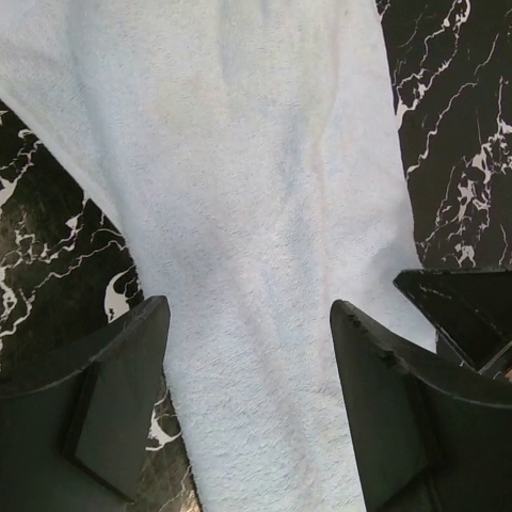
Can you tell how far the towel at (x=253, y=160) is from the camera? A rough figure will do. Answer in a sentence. The towel at (x=253, y=160) sits about 11 inches away.
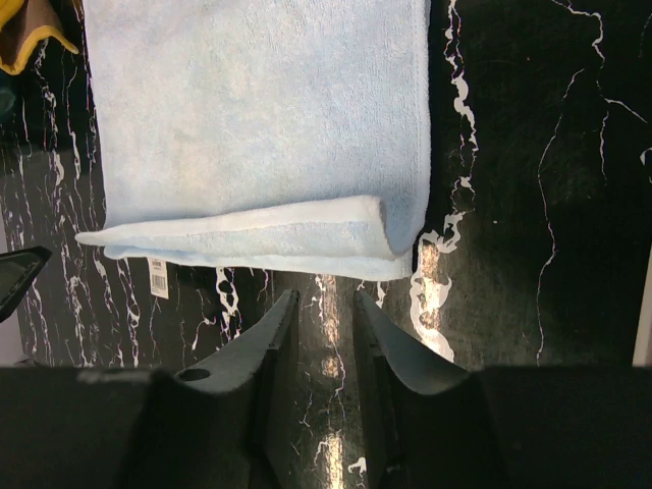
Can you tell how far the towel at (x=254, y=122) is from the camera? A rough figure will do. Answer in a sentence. The towel at (x=254, y=122) sits about 11 inches away.
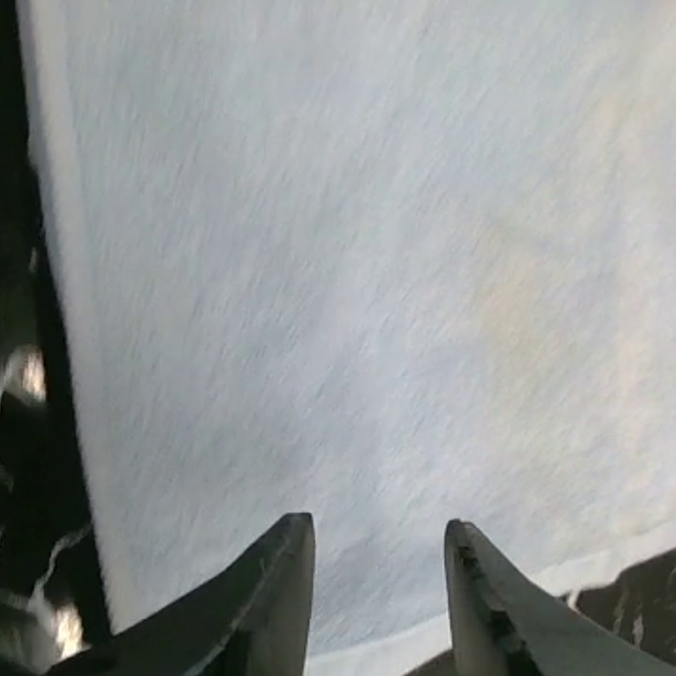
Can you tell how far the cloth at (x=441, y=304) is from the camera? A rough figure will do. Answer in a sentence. The cloth at (x=441, y=304) sits about 8 inches away.
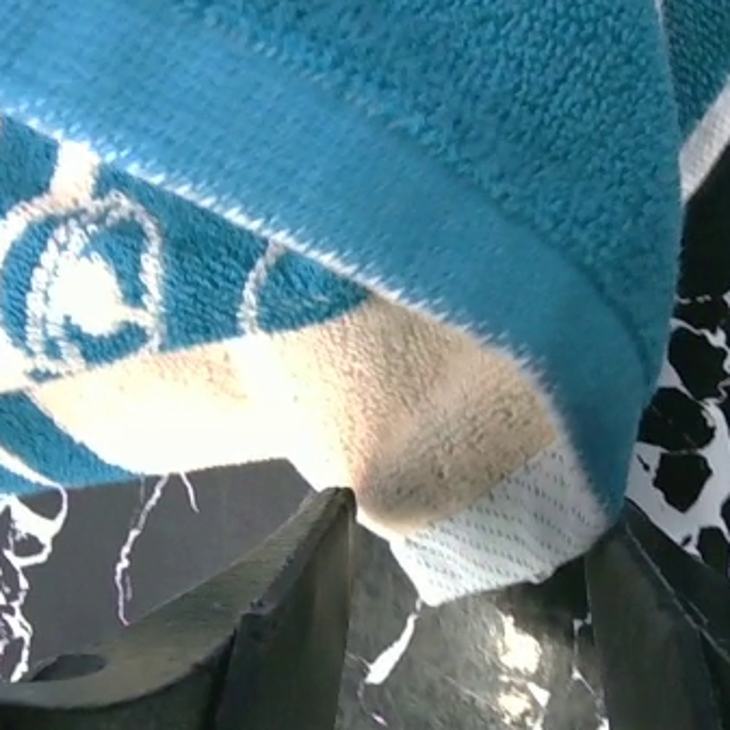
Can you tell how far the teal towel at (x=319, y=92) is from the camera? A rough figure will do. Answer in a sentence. The teal towel at (x=319, y=92) sits about 3 inches away.
